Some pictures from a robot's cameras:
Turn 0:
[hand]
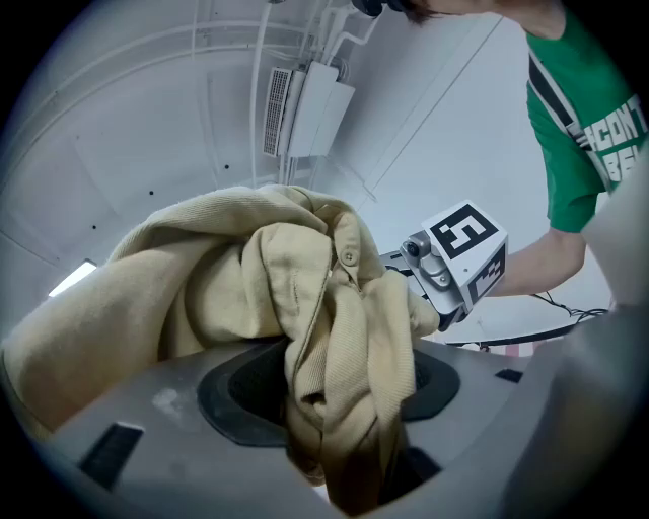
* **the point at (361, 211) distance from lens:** 1.9 meters
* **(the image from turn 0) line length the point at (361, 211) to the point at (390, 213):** 0.4 meters
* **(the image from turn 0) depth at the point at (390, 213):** 1.6 meters
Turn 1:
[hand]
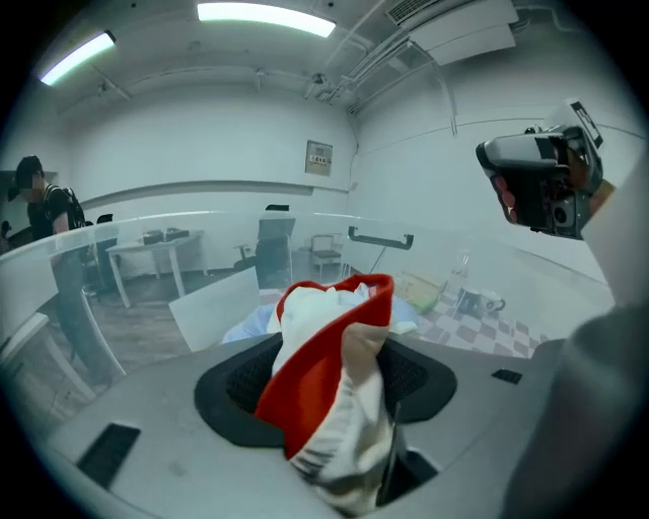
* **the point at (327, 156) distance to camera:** 2.3 meters
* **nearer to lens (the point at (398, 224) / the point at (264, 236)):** the point at (264, 236)
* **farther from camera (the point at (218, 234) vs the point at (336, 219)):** the point at (336, 219)
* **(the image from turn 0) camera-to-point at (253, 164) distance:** 1.4 meters
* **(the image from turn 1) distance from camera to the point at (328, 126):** 2.1 meters
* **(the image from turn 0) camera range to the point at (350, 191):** 1.9 meters
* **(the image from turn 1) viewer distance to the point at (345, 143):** 2.4 meters
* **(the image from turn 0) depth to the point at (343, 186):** 2.0 meters
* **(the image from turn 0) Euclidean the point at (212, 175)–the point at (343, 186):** 1.8 meters
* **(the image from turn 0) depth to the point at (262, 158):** 1.8 meters
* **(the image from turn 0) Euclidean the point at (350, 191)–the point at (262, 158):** 1.3 meters
